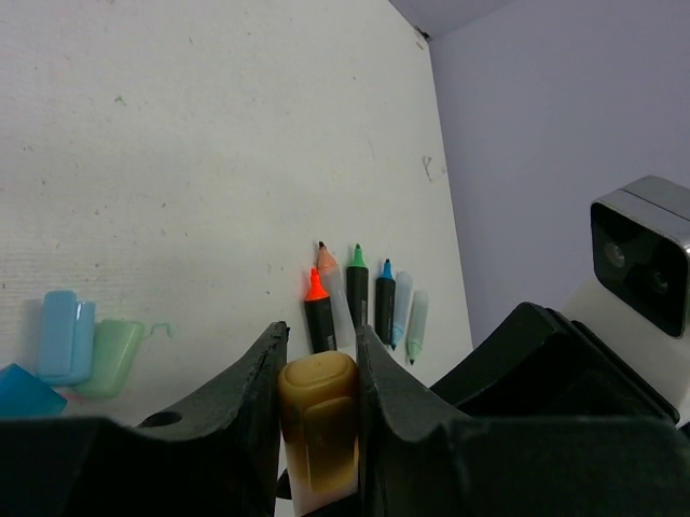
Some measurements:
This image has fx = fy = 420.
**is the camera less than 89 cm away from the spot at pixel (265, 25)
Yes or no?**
Yes

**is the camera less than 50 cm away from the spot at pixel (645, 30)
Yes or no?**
No

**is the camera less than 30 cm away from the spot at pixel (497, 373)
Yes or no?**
Yes

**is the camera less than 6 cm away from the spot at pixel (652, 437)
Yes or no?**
Yes

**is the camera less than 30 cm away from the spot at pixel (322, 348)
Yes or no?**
No

